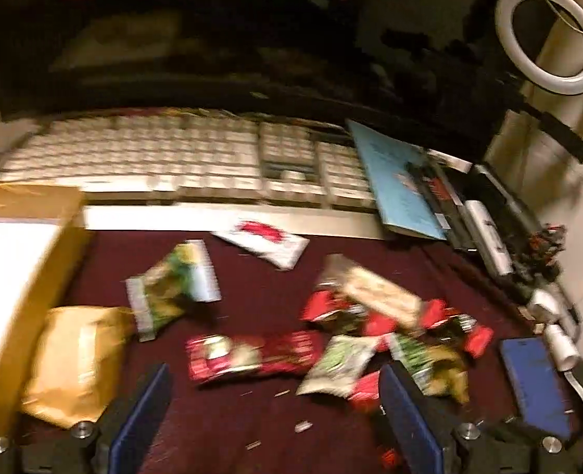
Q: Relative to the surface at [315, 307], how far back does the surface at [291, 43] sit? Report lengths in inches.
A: 3.6 inches
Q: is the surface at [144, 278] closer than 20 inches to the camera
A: yep
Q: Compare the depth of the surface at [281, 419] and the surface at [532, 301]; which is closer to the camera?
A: the surface at [281, 419]
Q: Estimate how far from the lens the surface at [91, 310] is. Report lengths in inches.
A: 5.9 inches
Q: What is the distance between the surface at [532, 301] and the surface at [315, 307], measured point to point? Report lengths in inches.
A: 10.0 inches
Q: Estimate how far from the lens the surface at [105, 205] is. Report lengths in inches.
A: 10.3 inches
